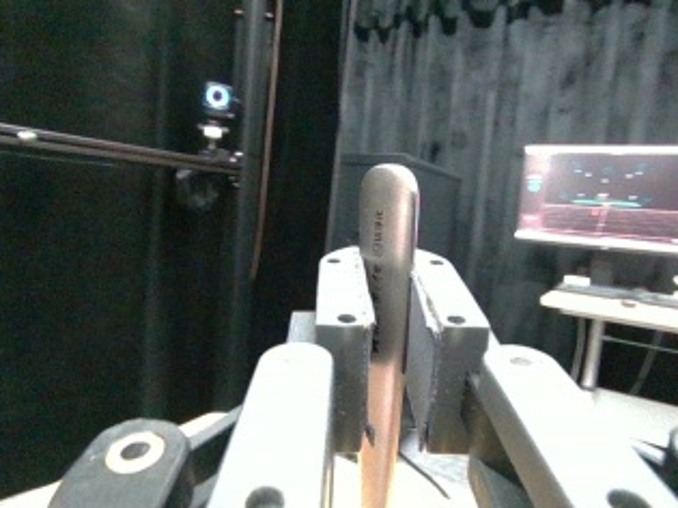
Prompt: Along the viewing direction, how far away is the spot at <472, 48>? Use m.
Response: Its depth is about 2.066 m.

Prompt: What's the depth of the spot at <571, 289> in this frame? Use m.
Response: Depth: 1.549 m.

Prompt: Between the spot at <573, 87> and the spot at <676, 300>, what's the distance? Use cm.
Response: ~93.8 cm

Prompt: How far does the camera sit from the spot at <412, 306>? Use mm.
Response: 93 mm or so.

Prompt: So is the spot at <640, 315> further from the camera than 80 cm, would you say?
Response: yes

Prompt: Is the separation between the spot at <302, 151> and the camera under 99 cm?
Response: no

